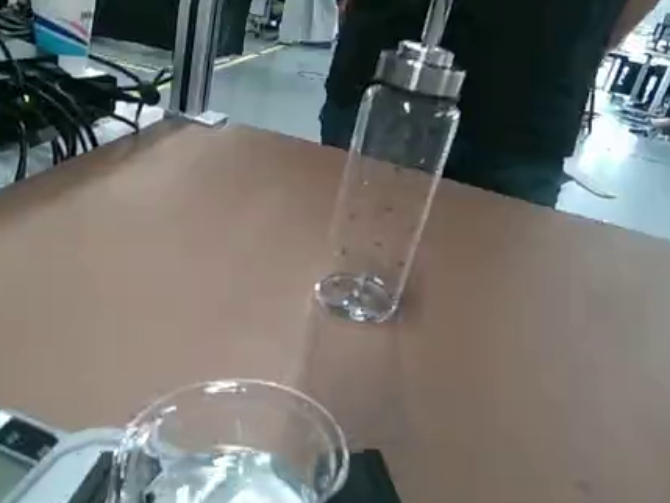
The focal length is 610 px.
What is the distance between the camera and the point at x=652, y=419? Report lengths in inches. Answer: 14.9 in
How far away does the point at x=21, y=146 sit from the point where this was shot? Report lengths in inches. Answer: 20.1 in
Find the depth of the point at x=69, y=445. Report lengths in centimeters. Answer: 20.8 cm
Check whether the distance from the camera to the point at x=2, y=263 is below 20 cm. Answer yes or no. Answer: no
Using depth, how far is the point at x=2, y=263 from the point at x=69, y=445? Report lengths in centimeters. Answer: 20.6 cm
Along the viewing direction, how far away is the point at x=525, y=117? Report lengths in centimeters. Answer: 83.1 cm
